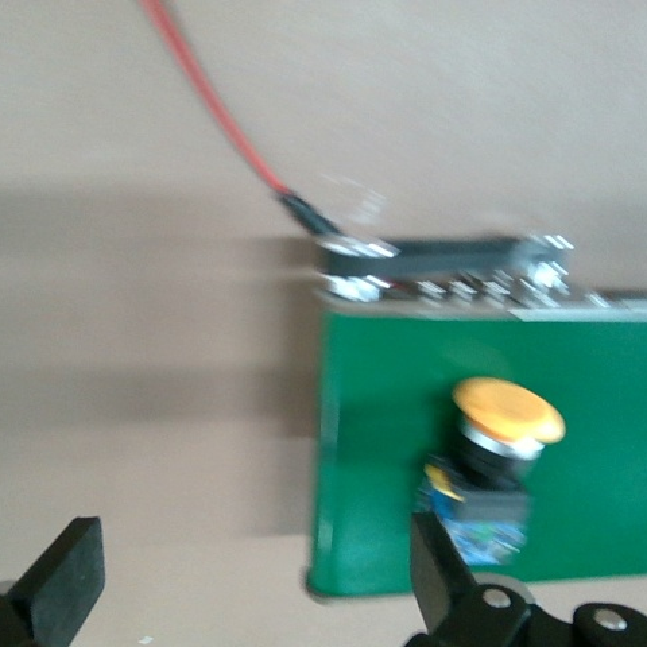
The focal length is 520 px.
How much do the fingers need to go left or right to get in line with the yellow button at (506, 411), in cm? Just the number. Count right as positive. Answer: +10.0
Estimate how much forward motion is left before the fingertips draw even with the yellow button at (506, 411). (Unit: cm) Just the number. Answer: 5.6
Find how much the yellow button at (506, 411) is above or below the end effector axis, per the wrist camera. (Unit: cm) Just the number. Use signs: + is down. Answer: -2.3
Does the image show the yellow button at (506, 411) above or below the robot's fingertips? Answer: above
